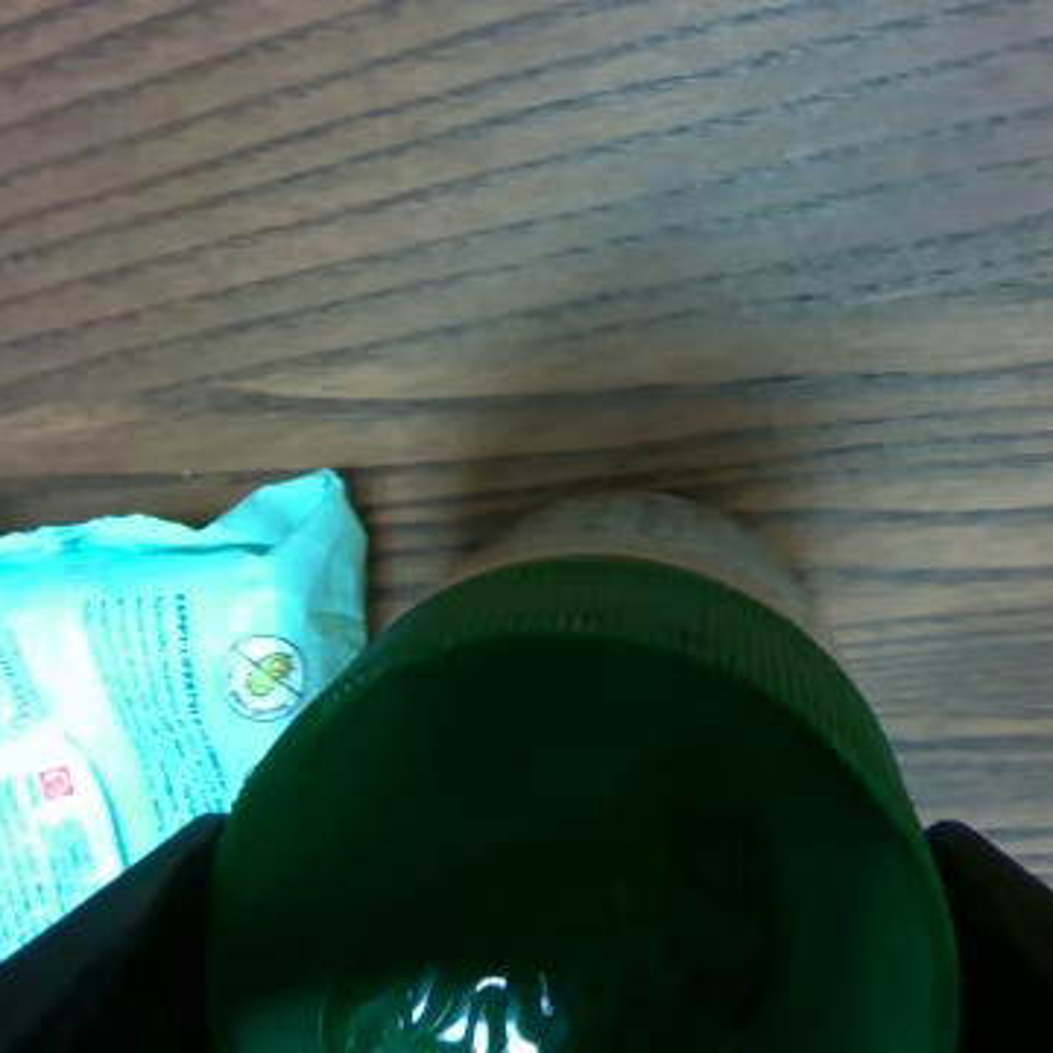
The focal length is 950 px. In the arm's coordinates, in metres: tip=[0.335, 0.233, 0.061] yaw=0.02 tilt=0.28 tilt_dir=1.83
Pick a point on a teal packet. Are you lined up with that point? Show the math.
Teal packet: pixel (138, 639)
Where the gripper would land: (592, 871)
Offset right in the image ≈ -0.073 m
Offset up in the image ≈ 0.008 m
Image right, in the arm's axes = (cos(yaw), sin(yaw)) = (cos(0.02), sin(0.02)) = (1.000, 0.020)
Image up, in the arm's axes = (-sin(yaw), cos(yaw)) = (-0.020, 1.000)
Move = offset right · image right + offset up · image up = -0.073 · (1.000, 0.020) + 0.008 · (-0.020, 1.000) = (-0.073, 0.007) m
Target = tip + move = (0.335, 0.233) + (-0.073, 0.007) = (0.262, 0.240) m
Length of the move = √((-0.073)² + 0.007²) = 0.073 m
Lined up (within 0.02 m)? 0.073 ≥ 0.02, so no
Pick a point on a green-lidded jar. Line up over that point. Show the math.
Green-lidded jar: pixel (574, 849)
Where the gripper would land: (592, 871)
Offset right in the image ≈ 0.000 m
Offset up in the image ≈ 0.010 m
Image right, in the arm's axes = (cos(yaw), sin(yaw)) = (cos(0.02), sin(0.02)) = (1.000, 0.020)
Image up, in the arm's axes = (-sin(yaw), cos(yaw)) = (-0.020, 1.000)
Move = offset right · image right + offset up · image up = 0.000 · (1.000, 0.020) + 0.010 · (-0.020, 1.000) = (0.000, 0.010) m
Target = tip + move = (0.335, 0.233) + (0.000, 0.010) = (0.335, 0.243) m
Length of the move = √(0.000² + 0.010²) = 0.010 m
Already lined up (within 0.02 m)? 0.010 < 0.02, so yes
